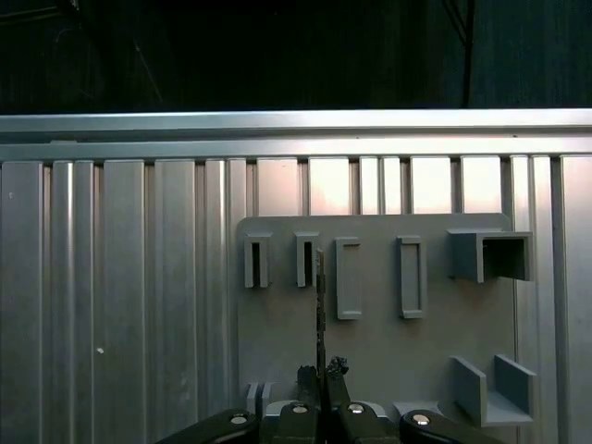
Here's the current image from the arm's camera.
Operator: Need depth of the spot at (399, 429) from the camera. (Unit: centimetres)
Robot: Around 11.0 centimetres
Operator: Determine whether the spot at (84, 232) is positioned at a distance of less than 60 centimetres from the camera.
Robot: Yes
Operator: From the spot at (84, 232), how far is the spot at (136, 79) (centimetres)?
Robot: Around 100.1 centimetres
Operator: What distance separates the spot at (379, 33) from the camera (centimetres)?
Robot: Around 111.6 centimetres
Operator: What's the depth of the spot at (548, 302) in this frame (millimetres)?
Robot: Around 280 millimetres
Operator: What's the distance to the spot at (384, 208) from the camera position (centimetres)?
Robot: Around 28.2 centimetres
